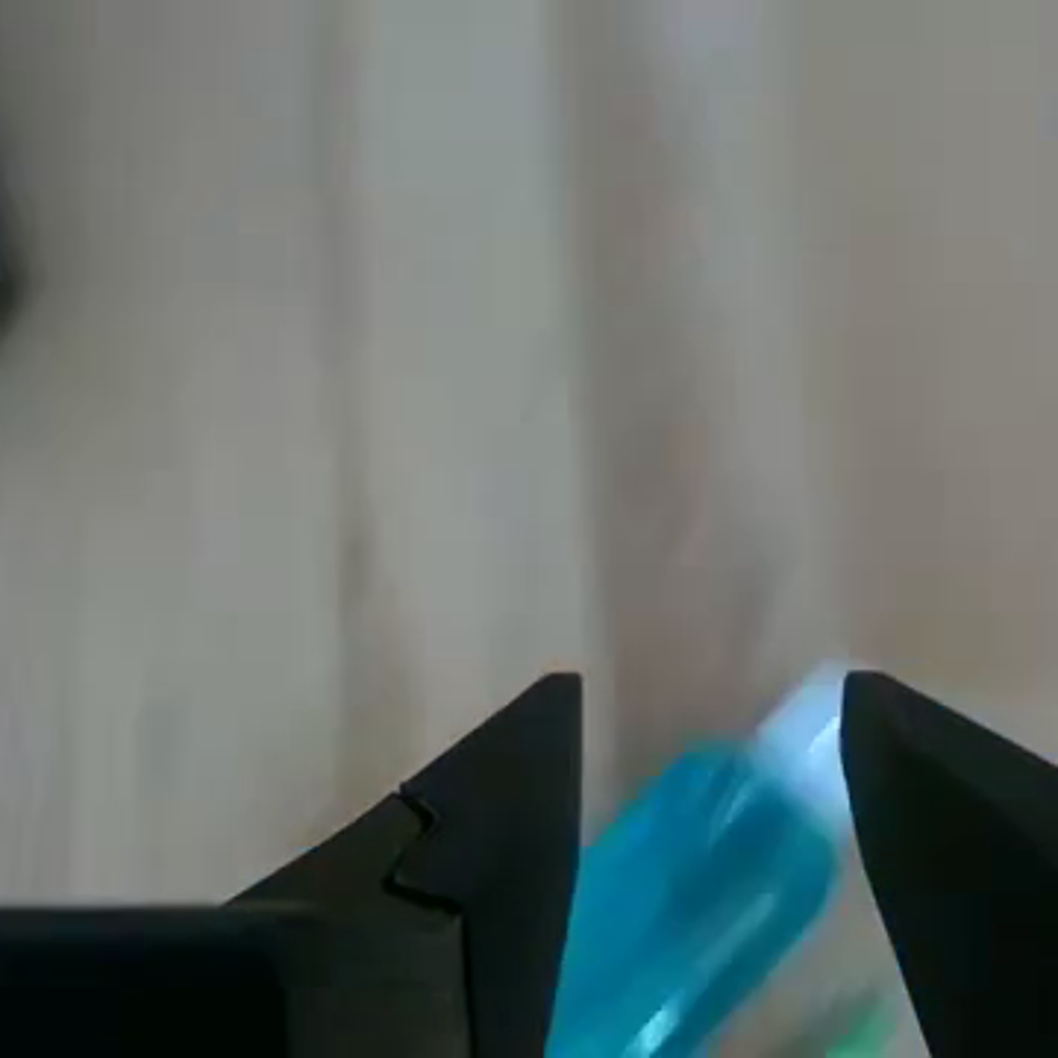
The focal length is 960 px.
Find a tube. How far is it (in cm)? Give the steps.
Location: (689, 886)
Edges: (625, 805), (795, 945)
Apparent size = sqrt((795 - 625)^2 + (945 - 805)^2) = 220 px
Physical size: about 3.6 cm
Distance from the camera = focal length * physical size / apparent size = 960 * 3.6 / 220 = 15.7 cm
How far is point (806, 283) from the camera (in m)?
0.188
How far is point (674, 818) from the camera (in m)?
0.159
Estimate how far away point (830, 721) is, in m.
0.172
